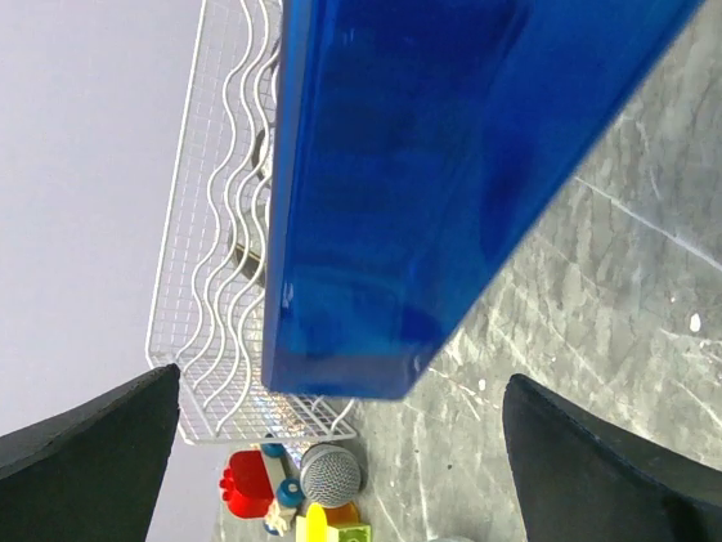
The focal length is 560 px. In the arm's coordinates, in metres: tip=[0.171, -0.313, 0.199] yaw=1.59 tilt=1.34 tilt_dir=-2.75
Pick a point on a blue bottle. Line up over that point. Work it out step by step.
Blue bottle: at (454, 97)
Spot straight below the gripper: (701, 411)
Error right in the picture ≈ 0.071 m, after correcting for the viewing angle (in raw pixels, the point is left of the landing spot)
Error up in the picture ≈ 0.037 m
Picture right, in the arm's axes = (cos(yaw), sin(yaw)) = (cos(1.59), sin(1.59)) = (-0.019, 1.000)
Picture up, in the arm's axes = (-sin(yaw), cos(yaw)) = (-1.000, -0.019)
Move = error right × picture right + error up × picture up = 0.071 × (-0.019, 1.000) + 0.037 × (-1.000, -0.019) = (-0.038, 0.070) m
Target = tip + move = (0.171, -0.313) + (-0.038, 0.070) = (0.133, -0.243) m
Distance to move = √((-0.038)² + 0.070²) = 0.080 m
Lined up before moving (within 0.02 m)? 0.080 ≥ 0.02, so no
